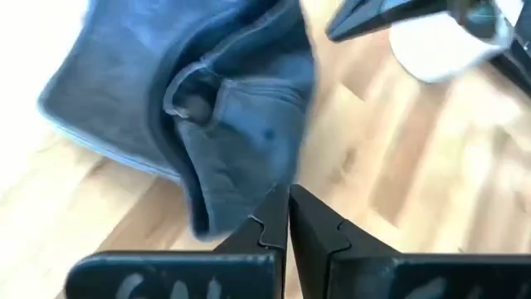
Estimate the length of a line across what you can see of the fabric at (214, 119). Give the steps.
True size ≈ 18.6 cm
Edge pixels: (51, 119), (304, 119)
Size in the image = 304 - 51 = 253 px
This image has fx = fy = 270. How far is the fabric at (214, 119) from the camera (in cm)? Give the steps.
Depth = focal length * true size / size in the image = 270 * 18.6 / 253 = 19.8 cm
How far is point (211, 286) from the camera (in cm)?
3.6
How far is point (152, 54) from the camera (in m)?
0.217
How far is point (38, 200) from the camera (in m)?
0.192
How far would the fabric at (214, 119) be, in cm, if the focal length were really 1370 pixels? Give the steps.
Depth = focal length * true size / size in the image = 1370 * 18.6 / 253 = 100.7 cm
